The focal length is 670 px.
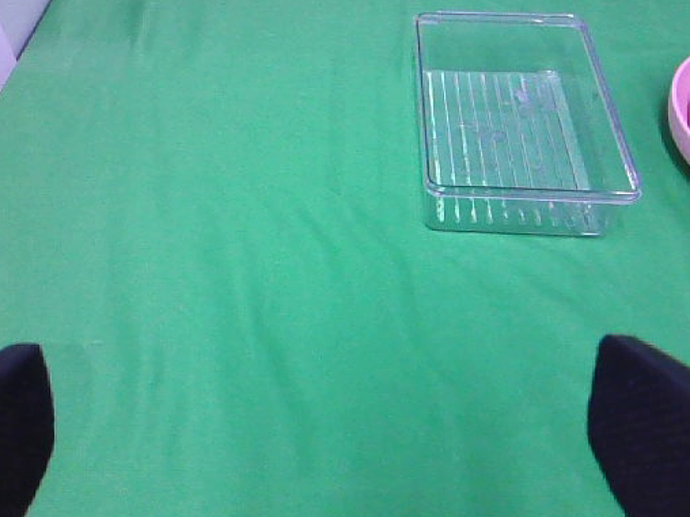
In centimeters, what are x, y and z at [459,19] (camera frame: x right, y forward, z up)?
(9.2, 53.2, 19.2)

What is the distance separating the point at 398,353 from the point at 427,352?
1.7 centimetres

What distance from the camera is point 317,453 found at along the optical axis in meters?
0.37

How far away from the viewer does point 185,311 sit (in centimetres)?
41.6

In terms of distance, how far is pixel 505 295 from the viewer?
432mm

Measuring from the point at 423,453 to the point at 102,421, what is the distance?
175mm

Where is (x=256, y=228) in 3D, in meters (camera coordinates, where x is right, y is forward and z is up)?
(-0.061, 0.456, 0.020)

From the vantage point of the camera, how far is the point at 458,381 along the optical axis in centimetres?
39.6

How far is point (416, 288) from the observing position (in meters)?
0.43

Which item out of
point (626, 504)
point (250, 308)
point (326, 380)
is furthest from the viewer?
point (250, 308)

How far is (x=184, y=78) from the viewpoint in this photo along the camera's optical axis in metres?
0.55

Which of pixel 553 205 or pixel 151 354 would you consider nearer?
pixel 151 354

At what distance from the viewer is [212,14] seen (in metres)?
0.60

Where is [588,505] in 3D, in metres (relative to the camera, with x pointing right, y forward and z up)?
(0.124, 0.360, -0.125)

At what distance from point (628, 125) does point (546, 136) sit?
67mm

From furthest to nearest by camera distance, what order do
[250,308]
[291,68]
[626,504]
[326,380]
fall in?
[291,68], [250,308], [326,380], [626,504]

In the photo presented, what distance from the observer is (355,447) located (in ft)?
1.22

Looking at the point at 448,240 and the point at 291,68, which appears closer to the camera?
the point at 448,240

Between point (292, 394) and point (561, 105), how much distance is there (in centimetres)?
32.5

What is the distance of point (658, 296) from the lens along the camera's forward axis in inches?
17.20

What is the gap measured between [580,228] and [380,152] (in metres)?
0.15

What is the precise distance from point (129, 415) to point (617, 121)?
368mm

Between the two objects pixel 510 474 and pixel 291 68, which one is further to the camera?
pixel 291 68
